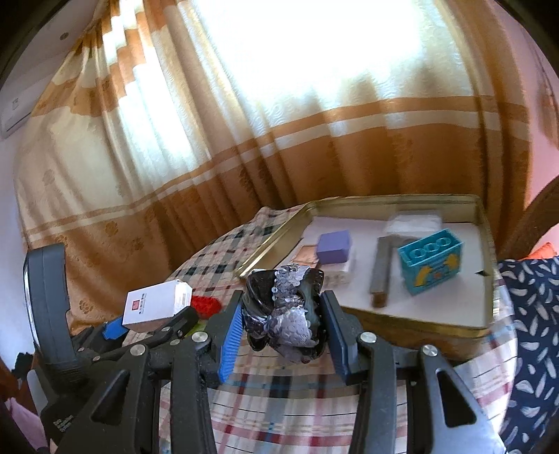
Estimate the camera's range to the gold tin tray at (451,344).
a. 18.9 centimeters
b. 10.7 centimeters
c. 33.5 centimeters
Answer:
b.
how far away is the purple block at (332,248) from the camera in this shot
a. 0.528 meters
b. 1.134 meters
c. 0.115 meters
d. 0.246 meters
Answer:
d.
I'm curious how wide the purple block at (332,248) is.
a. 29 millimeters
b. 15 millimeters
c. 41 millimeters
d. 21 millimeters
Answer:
c.
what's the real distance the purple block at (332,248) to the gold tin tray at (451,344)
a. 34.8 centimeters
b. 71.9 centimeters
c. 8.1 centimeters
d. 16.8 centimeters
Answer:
d.
